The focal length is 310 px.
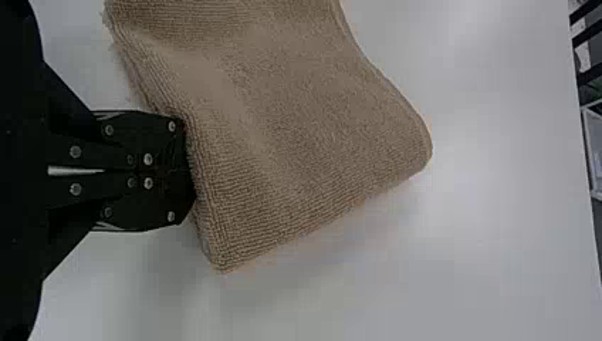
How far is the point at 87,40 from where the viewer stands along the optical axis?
0.731 ft

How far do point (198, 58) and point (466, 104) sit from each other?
0.26 m

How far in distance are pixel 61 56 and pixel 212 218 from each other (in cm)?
16.1

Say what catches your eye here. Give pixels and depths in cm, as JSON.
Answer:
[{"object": "towel", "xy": [298, 121], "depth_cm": 24.0}]

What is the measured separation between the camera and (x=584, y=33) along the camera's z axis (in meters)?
1.79

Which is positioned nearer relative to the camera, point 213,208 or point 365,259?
point 213,208

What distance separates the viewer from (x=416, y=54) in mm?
322

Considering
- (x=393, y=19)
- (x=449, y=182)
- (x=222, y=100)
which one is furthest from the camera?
(x=393, y=19)

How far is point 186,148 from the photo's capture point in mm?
186

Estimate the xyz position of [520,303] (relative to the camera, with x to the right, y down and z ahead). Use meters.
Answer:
(0.171, 0.107, 0.242)

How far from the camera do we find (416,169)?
25.5cm

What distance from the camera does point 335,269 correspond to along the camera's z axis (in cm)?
21.9

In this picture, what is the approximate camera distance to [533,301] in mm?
245

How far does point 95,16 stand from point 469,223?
0.34m

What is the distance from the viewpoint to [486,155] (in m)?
0.29

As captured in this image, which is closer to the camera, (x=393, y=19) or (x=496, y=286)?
(x=496, y=286)

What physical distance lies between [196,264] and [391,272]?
5.40 inches

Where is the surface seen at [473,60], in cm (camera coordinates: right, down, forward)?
(19.0, -12.3, 34.6)
